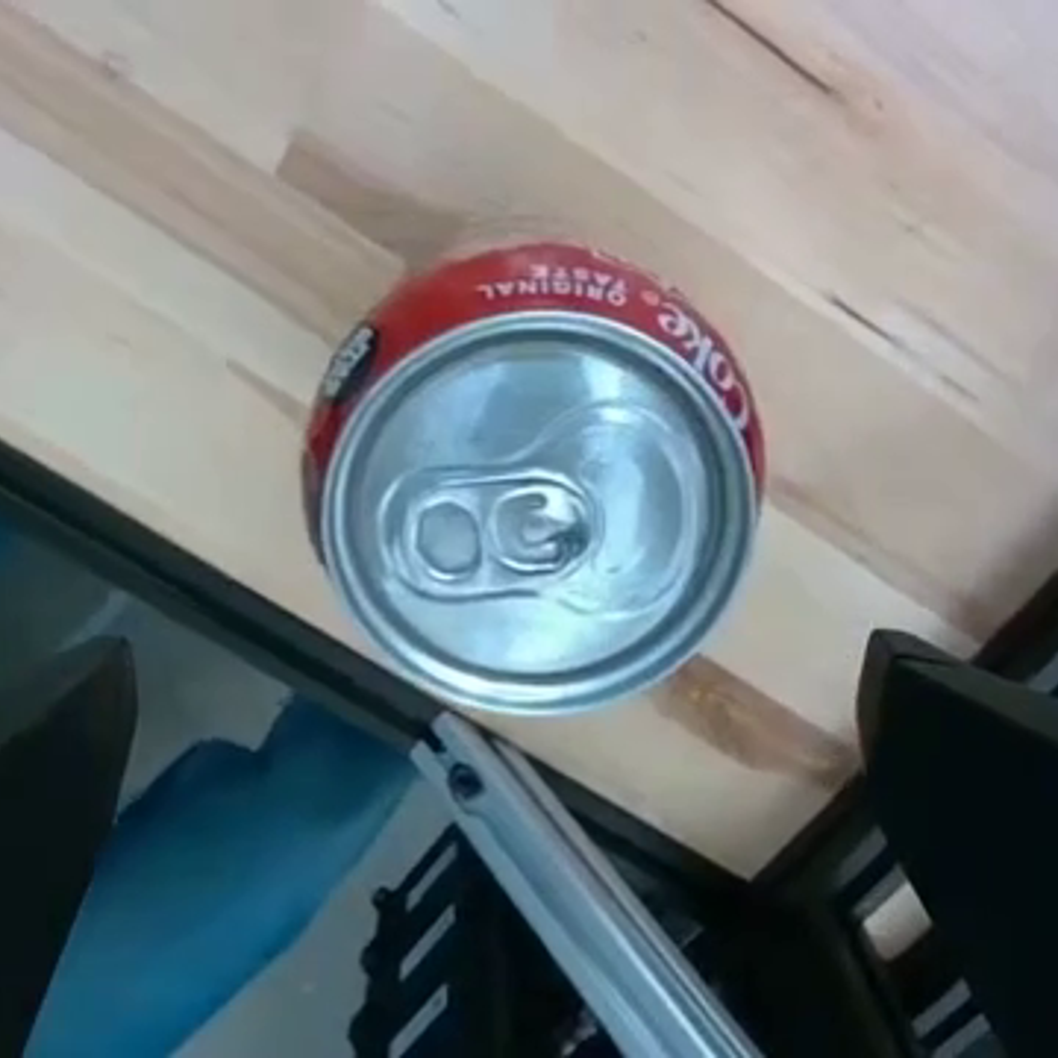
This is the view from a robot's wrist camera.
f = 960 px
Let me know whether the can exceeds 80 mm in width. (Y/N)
N.
